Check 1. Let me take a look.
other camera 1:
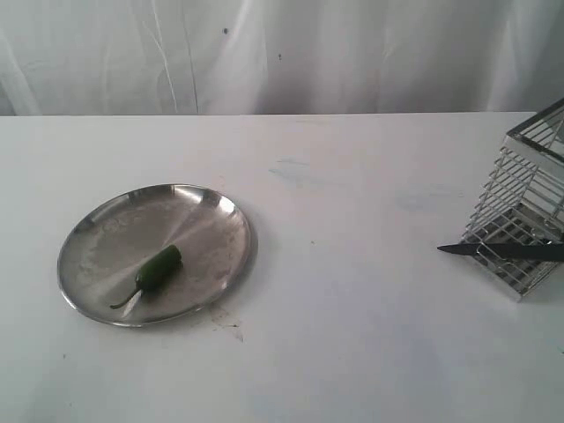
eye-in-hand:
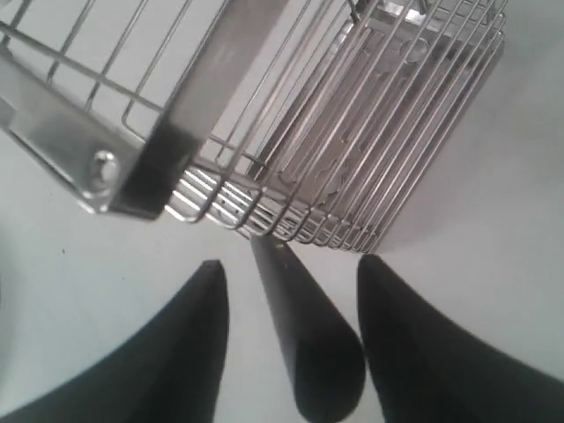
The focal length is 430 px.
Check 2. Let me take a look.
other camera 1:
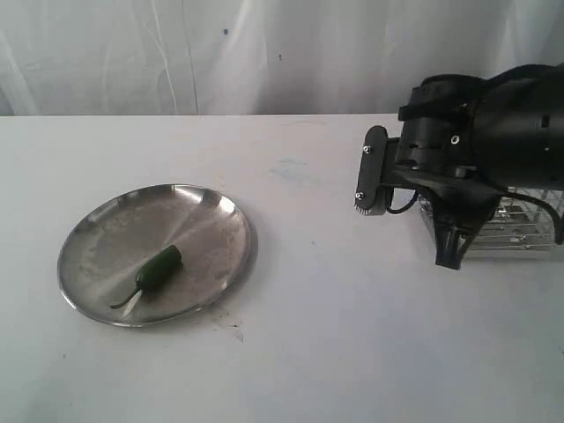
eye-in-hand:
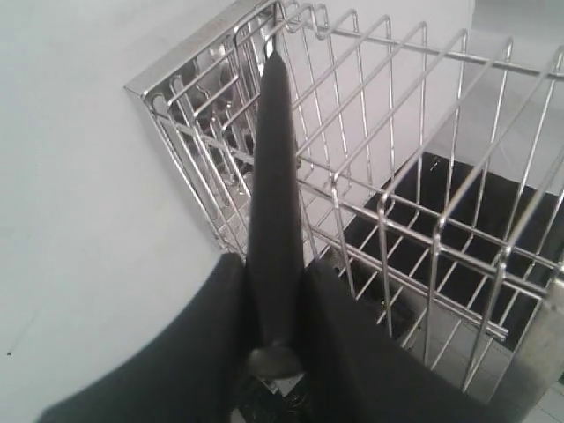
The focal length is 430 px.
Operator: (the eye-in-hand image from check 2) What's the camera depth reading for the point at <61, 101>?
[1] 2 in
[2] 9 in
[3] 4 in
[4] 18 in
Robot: [2] 9 in
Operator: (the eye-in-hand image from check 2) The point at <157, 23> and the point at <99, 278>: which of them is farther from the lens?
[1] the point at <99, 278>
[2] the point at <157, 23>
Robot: [1] the point at <99, 278>
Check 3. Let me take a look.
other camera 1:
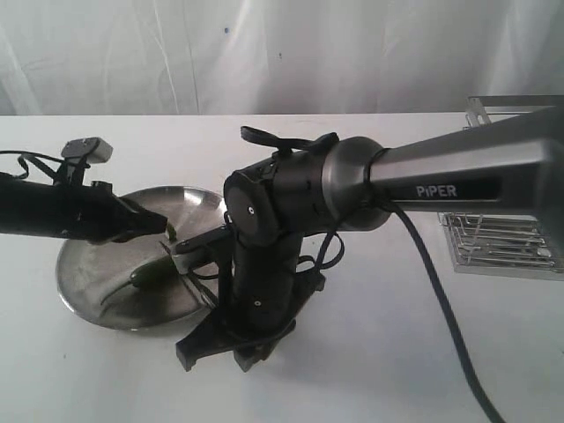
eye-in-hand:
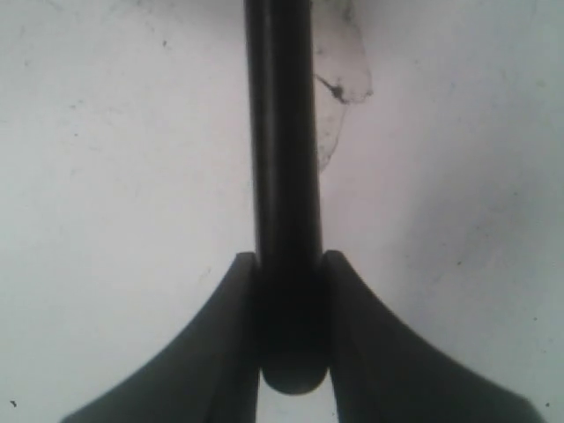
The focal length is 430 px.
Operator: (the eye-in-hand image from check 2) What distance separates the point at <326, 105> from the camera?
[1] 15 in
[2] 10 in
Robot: [1] 15 in
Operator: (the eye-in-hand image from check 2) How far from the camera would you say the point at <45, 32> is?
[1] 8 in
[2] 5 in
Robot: [1] 8 in
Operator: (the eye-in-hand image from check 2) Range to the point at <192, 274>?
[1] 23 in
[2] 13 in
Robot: [2] 13 in
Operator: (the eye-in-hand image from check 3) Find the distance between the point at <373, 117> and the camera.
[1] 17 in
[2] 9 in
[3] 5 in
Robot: [3] 5 in
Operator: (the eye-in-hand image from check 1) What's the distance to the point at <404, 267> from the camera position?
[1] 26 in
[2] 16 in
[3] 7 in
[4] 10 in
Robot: [4] 10 in
